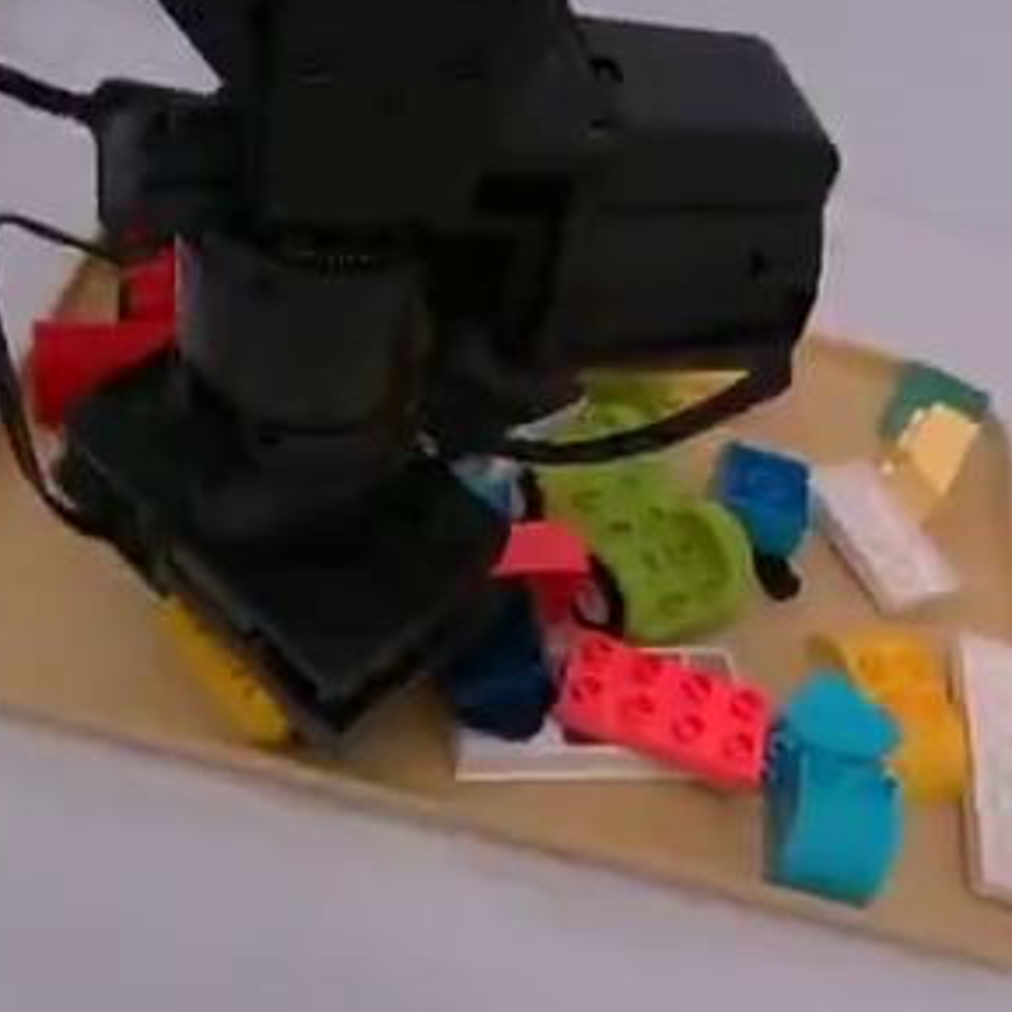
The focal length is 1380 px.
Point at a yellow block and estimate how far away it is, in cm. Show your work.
Pixel: (894, 667)
Opposite edges: (861, 635), (963, 786)
Apparent size = √((963 − 861)² + (786 − 635)²) = 182 px
Physical size ≈ 5.7 cm
Depth = focal length × physical size ÷ apparent size = 1380 × 5.7 ÷ 182 = 43.2 cm
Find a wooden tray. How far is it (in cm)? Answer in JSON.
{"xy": [22, 618], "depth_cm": 41.9}
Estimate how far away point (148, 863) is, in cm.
37.8
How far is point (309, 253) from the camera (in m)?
0.247
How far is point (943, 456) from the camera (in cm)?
51.9
